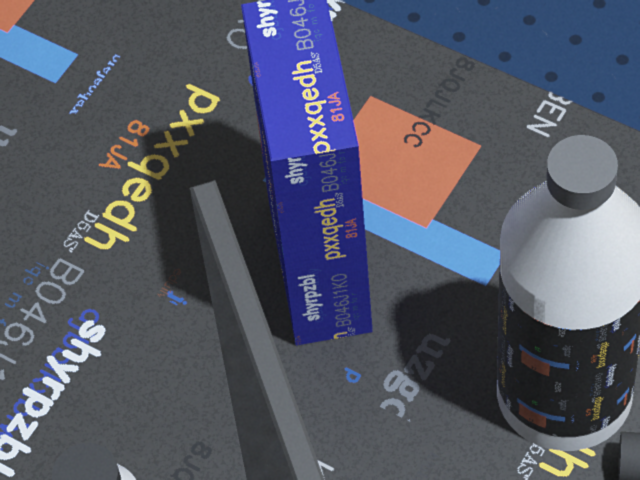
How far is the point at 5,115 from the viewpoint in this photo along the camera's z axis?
1.221m

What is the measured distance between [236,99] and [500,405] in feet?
0.791

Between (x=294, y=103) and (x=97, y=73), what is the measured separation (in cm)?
25.9

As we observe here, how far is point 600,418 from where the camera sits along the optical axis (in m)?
1.068

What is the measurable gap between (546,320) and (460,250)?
175mm

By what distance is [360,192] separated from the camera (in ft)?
3.349

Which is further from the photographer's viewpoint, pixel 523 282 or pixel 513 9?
pixel 513 9

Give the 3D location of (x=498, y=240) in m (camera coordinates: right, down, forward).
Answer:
(0.094, 0.000, 1.159)

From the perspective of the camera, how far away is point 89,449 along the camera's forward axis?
99.3cm

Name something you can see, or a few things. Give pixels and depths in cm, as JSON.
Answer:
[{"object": "box", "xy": [310, 166], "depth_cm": 99.6}]

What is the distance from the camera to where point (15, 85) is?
1.231 meters

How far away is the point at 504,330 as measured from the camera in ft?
3.389

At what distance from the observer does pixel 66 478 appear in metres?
0.986

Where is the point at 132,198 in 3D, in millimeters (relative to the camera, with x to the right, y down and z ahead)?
(-102, -22, 1186)

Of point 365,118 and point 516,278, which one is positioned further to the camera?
point 365,118

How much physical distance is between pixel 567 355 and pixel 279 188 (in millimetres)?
153

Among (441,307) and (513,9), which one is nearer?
(441,307)

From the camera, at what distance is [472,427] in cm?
110.1
